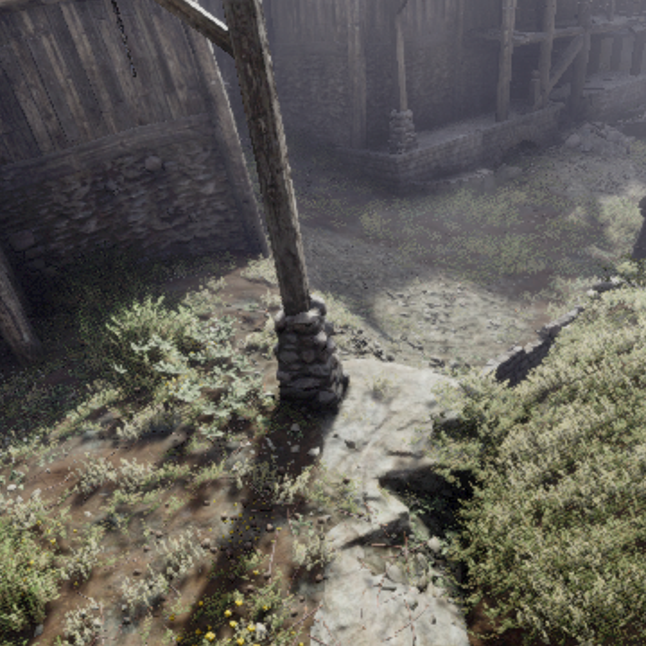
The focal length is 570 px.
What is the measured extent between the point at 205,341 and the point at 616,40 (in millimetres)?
28939

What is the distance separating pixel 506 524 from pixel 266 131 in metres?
4.41

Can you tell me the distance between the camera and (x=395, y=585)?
4.98m

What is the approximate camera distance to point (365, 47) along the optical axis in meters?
19.7

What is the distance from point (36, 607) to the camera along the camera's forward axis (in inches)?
189

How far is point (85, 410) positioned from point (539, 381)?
5931 millimetres

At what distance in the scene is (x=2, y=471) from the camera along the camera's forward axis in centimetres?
681

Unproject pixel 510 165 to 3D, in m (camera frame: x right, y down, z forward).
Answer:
(6.84, -5.58, 21.19)

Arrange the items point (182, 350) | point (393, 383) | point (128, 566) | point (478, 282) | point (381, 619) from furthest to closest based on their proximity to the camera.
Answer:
1. point (478, 282)
2. point (182, 350)
3. point (393, 383)
4. point (128, 566)
5. point (381, 619)

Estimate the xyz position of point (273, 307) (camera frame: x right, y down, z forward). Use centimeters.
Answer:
(-84, -22, 1016)

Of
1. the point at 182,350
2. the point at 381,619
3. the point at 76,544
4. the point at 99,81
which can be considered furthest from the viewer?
the point at 99,81

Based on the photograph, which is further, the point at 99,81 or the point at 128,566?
the point at 99,81

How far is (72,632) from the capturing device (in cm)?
463

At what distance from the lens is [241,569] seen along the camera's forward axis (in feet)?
16.5

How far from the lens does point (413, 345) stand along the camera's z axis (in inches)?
488

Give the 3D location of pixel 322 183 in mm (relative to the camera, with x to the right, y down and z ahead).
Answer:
(14, -4590, 19985)

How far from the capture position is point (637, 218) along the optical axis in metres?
17.5

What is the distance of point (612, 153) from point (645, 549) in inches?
855

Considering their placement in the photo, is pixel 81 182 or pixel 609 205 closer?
pixel 81 182

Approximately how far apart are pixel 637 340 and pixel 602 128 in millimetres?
19872

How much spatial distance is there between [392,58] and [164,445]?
15600 millimetres

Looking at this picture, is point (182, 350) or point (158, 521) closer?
point (158, 521)

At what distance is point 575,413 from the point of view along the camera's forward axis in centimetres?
596
